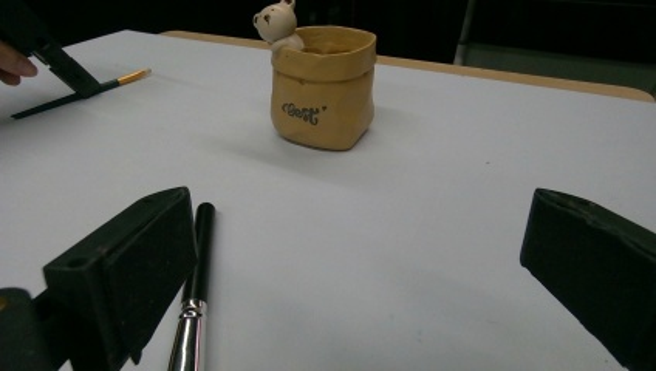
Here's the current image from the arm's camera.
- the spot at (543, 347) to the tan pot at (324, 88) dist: 19cm
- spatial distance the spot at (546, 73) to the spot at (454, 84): 146cm
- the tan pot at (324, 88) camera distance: 24cm
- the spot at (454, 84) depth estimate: 38cm
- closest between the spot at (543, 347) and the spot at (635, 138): The spot at (543, 347)
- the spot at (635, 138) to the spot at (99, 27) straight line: 149cm
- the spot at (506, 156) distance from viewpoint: 26cm
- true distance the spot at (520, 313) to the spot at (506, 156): 14cm
